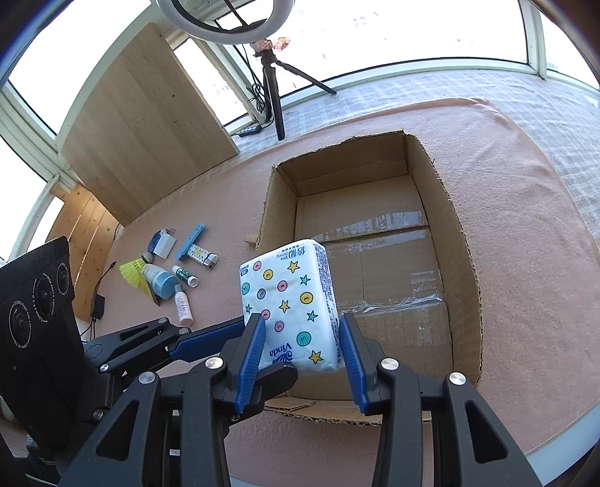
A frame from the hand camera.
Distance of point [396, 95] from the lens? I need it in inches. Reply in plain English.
The camera is 13.8 inches from point [396, 95].
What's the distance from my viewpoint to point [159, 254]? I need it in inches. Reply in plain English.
15.2 inches.
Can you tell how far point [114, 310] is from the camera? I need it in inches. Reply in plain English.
Roughly 17.4 inches.
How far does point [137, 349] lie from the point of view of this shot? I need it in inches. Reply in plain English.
Around 4.4 inches.
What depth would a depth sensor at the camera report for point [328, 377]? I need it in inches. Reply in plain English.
Roughly 7.5 inches from the viewpoint.
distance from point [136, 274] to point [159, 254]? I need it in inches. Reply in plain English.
They're about 3.4 inches apart.
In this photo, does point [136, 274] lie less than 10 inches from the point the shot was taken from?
No.
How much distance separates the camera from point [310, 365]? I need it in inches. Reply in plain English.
Roughly 4.3 inches from the viewpoint.
